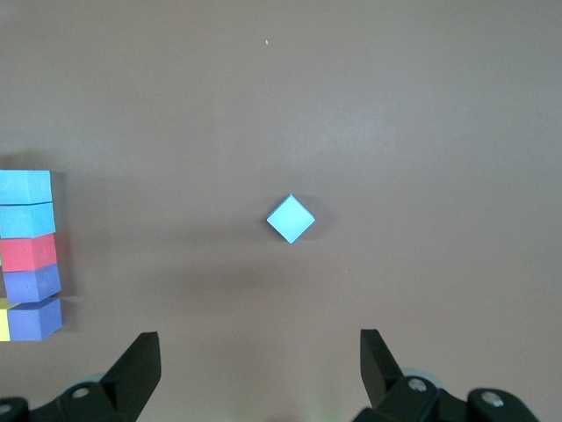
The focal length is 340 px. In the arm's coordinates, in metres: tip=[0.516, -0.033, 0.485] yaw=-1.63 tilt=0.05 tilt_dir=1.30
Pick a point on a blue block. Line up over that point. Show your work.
Blue block: at (290, 219)
Where the gripper would land: (287, 220)
Offset right in the image ≈ 0.004 m
Offset up in the image ≈ 0.002 m
Image right, in the arm's axes = (cos(yaw), sin(yaw)) = (cos(-1.63), sin(-1.63)) = (-0.059, -0.998)
Image up, in the arm's axes = (-sin(yaw), cos(yaw)) = (0.998, -0.059)
Move = offset right × image right + offset up × image up = 0.004 × (-0.059, -0.998) + 0.002 × (0.998, -0.059) = (0.002, -0.004) m
Target = tip + move = (0.516, -0.033) + (0.002, -0.004) = (0.518, -0.037) m
Length of the move = √(0.002² + (-0.004)²) = 0.004 m
Already lined up (within 0.02 m)? 0.004 < 0.02, so yes
